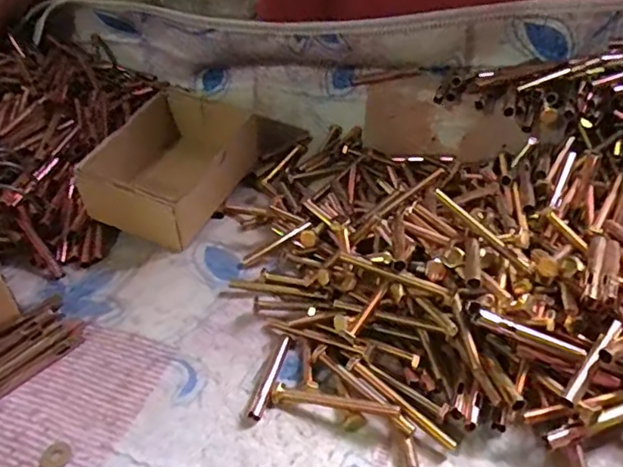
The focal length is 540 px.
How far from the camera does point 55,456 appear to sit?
41.4 cm

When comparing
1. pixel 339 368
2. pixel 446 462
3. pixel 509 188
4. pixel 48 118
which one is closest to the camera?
pixel 446 462

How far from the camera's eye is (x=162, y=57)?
855 mm

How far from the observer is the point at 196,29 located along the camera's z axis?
2.361ft

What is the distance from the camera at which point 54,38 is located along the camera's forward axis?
833mm

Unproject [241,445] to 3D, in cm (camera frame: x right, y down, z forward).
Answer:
(-5.4, 16.5, 42.2)

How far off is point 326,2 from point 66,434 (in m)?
0.651

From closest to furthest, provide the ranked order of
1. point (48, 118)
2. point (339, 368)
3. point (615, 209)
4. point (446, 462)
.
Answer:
1. point (446, 462)
2. point (339, 368)
3. point (615, 209)
4. point (48, 118)

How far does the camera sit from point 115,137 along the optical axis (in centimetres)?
62.2

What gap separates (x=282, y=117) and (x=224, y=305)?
397mm

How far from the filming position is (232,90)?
84.2 centimetres

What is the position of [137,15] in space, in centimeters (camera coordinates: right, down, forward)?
(-24.3, -30.5, 75.8)

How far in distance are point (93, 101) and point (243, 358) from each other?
0.463 m

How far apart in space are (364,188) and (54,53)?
53.7 cm

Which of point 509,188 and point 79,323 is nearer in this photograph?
point 79,323

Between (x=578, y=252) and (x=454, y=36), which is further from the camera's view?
(x=454, y=36)

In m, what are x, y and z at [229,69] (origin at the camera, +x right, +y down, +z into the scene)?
(-0.124, -0.248, 0.818)

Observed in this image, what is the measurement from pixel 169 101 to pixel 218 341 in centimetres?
34.0

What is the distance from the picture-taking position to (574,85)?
59.5cm

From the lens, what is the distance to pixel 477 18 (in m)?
0.619

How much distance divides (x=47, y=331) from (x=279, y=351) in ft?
0.714

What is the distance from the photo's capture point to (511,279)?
0.465 meters

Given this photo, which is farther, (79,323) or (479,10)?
(479,10)
